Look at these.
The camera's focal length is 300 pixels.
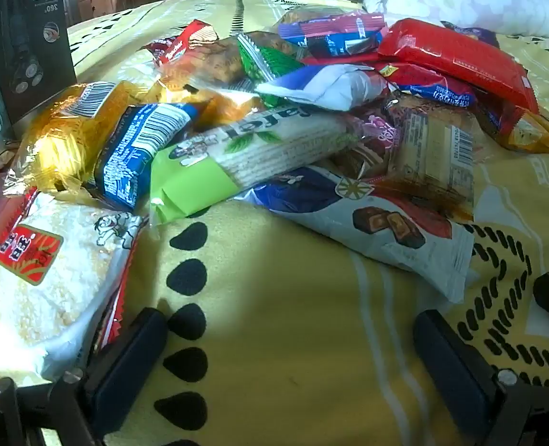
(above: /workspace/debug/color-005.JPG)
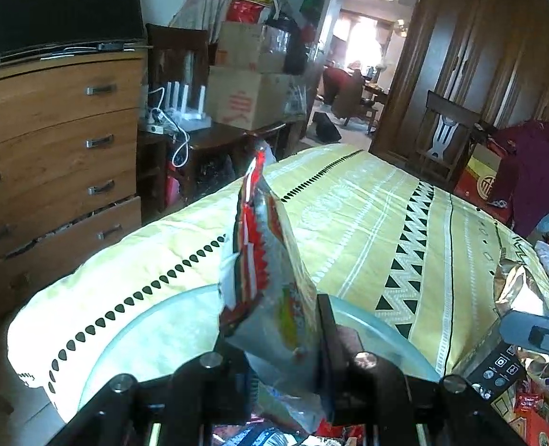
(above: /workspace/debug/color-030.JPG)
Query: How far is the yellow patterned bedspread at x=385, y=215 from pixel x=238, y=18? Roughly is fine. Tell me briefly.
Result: It's about 137 centimeters.
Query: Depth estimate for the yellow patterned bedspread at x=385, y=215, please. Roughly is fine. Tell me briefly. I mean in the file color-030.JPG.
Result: Somewhere near 72 centimeters.
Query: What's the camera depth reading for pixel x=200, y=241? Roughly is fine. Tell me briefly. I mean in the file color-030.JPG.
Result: Pixel x=200, y=241 sits about 47 centimeters away.
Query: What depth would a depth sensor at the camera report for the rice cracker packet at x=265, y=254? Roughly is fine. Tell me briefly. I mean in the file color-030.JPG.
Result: Approximately 8 centimeters.
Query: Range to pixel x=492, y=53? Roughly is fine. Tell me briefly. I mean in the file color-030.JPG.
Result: That's 134 centimeters.
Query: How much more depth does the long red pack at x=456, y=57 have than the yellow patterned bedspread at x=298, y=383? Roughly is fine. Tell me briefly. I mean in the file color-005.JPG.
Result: 5 centimeters behind.
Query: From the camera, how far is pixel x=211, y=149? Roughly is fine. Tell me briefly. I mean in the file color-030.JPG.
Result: 120 centimeters from the camera.
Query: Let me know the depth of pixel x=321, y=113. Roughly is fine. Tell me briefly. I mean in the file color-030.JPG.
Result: Pixel x=321, y=113 sits about 316 centimeters away.
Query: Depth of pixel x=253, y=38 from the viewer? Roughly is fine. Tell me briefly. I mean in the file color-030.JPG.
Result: Roughly 129 centimeters from the viewpoint.
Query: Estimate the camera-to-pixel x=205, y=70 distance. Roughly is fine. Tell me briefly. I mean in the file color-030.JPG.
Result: It's about 136 centimeters away.
